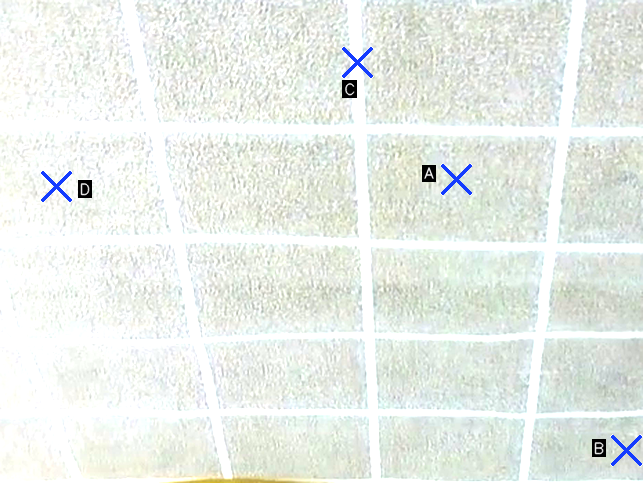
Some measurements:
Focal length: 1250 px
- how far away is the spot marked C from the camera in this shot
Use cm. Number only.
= 28.4
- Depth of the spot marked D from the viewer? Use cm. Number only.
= 32.1
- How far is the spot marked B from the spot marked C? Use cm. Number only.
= 18.2
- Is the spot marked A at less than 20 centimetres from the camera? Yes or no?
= no
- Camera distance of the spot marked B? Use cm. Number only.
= 39.9
